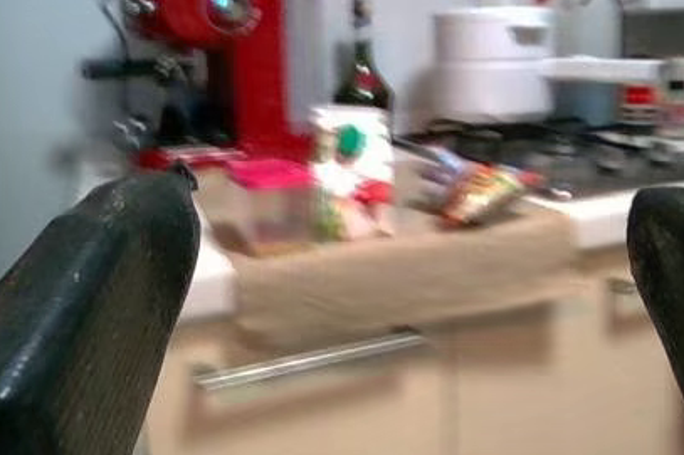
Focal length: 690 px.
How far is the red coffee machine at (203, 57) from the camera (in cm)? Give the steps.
Actual size ≈ 30.4 cm
Edge pixels: (86, 63), (321, 53)
Size in pixels = sqrt((321 - 86)^2 + (63 - 53)^2) = 235 px
Depth = focal length * actual size / size in pixels = 690 * 30.4 / 235 = 89.3 cm
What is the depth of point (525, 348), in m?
0.686
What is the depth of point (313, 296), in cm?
55.3
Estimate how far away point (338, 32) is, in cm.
110.3
